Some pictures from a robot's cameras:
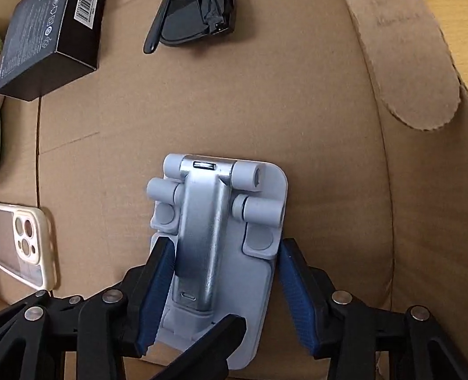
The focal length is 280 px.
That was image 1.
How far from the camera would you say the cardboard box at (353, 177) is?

0.115 meters

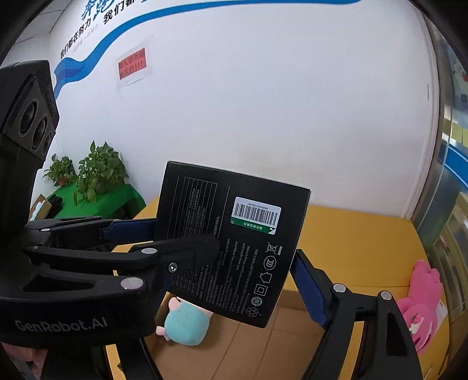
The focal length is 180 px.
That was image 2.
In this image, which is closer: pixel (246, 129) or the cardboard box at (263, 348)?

the cardboard box at (263, 348)

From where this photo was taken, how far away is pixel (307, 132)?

0.620 meters

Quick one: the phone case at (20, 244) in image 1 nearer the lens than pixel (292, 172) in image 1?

no

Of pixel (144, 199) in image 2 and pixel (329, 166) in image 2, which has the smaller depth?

pixel (329, 166) in image 2

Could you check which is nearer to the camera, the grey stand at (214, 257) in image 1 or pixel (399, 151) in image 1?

pixel (399, 151) in image 1

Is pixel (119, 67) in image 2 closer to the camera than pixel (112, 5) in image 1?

no

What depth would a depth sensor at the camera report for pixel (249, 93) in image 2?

0.609 meters

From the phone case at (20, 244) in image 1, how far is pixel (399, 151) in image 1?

0.284 meters

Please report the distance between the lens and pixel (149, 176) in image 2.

1.062 meters

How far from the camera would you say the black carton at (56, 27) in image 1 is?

0.129 meters

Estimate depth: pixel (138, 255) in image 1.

0.155 meters

